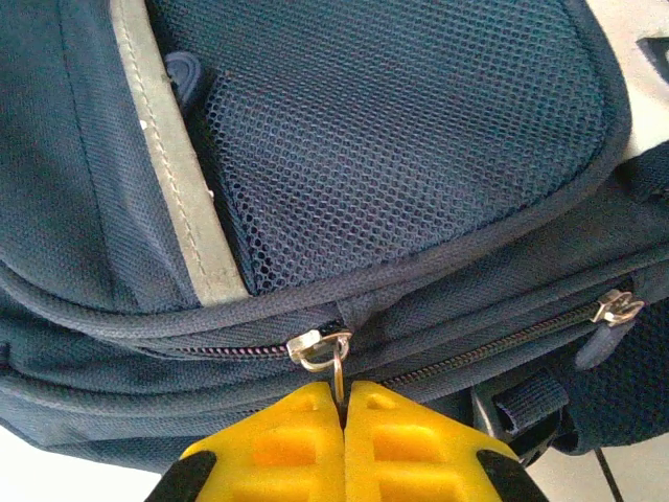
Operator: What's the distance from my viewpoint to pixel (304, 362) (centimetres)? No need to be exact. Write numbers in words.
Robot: Eight centimetres
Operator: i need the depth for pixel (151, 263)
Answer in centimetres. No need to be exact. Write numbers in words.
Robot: Nine centimetres
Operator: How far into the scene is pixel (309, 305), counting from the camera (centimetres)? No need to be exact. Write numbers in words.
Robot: Eight centimetres
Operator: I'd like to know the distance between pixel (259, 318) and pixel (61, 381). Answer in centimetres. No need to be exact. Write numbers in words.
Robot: Six centimetres
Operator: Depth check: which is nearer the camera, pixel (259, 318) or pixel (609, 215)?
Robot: Pixel (259, 318)
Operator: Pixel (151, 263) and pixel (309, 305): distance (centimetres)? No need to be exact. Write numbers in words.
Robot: Four centimetres
